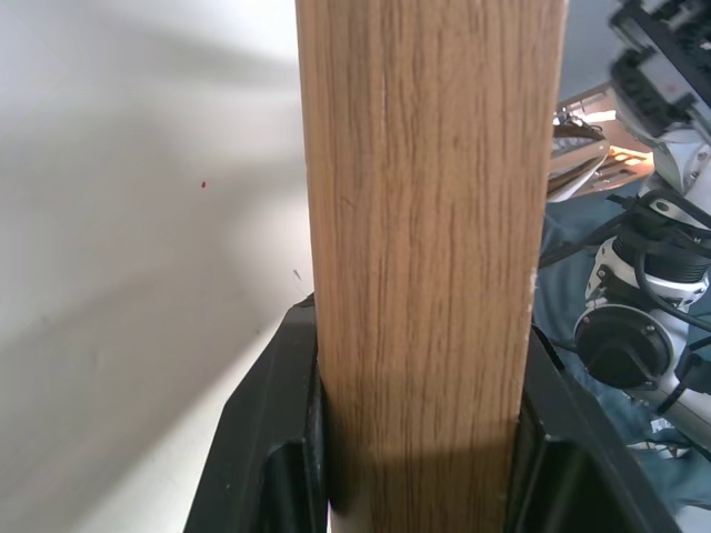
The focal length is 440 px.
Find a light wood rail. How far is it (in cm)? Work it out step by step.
Position in the image: (428, 254)
Endpoints: (313, 266), (536, 266)
Size in the image = 536 - 313 = 223 px
True size ~ 3.0 cm
Distance from the camera = focal length * true size / size in the image = 440 * 3.0 / 223 = 5.9 cm
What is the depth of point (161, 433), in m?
0.166
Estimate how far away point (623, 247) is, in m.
0.308
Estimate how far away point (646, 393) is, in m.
0.309
